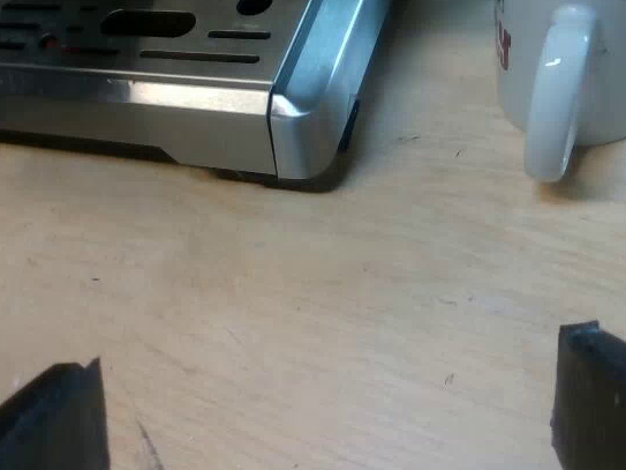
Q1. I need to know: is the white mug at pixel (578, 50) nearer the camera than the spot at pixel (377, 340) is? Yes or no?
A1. yes

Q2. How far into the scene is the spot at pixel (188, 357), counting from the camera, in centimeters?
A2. approx. 32.1 centimeters

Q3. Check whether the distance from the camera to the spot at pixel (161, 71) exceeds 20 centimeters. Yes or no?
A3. yes

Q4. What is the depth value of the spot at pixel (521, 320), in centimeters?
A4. approx. 29.6 centimeters

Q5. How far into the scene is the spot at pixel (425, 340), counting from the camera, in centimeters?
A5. approx. 30.1 centimeters

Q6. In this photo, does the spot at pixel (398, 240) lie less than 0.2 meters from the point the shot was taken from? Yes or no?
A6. no

